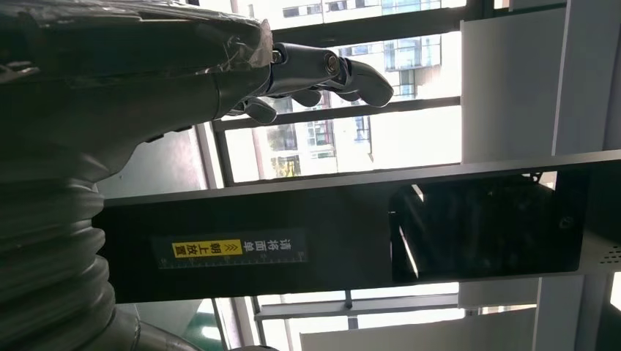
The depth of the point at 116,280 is 43.3 cm.
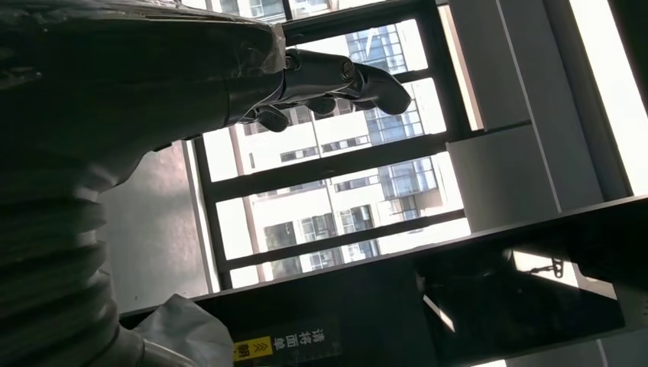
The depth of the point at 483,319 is 36.7 cm.
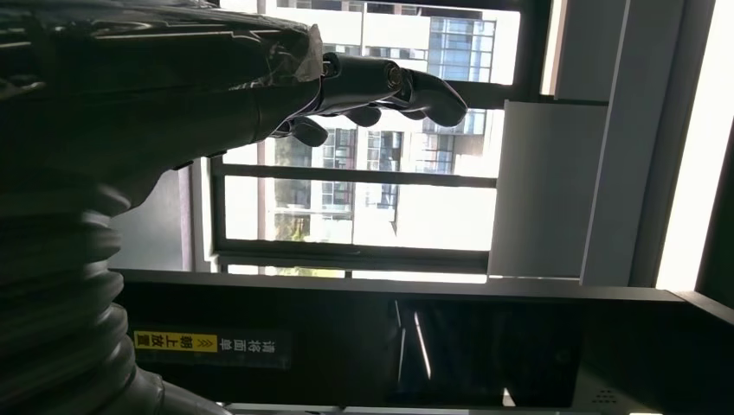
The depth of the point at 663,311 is 37.9 cm.
